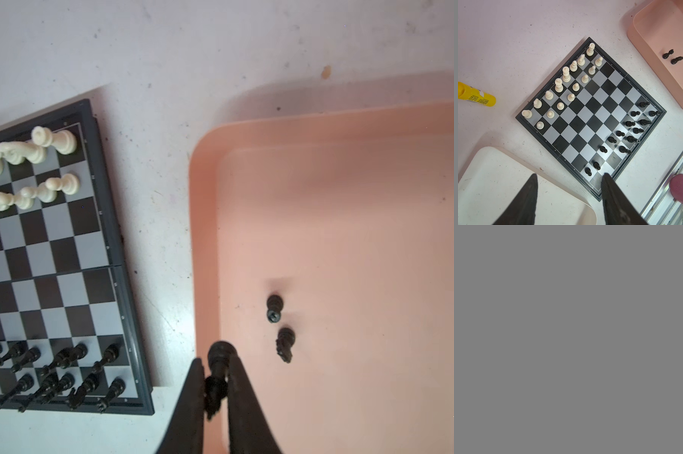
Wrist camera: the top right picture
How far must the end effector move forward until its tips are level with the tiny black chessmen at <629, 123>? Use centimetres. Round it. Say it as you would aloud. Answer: eighteen centimetres
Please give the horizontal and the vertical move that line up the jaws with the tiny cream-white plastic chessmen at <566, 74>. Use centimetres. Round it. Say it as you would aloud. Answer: left zero centimetres / up three centimetres
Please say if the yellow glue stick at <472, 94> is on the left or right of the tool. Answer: left
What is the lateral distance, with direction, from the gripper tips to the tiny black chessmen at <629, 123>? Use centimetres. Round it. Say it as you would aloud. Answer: right fourteen centimetres
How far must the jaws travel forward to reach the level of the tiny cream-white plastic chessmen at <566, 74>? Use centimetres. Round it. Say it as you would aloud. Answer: twenty centimetres
